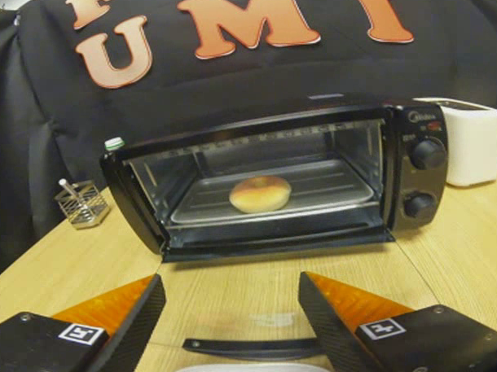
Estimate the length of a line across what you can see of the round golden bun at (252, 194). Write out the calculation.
True size ≈ 7.3 cm
Endpoints: (229, 194), (290, 194)
Size in the image = 290 - 229 = 61 px
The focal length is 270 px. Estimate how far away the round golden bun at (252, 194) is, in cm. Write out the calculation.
Distance from the camera = focal length * true size / size in the image = 270 * 7.3 / 61 = 32.3 cm
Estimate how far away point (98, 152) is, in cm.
87.0
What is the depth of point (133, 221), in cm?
31.6
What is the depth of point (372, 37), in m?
0.527
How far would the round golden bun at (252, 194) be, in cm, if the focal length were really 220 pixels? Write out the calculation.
Distance from the camera = focal length * true size / size in the image = 220 * 7.3 / 61 = 26.3 cm
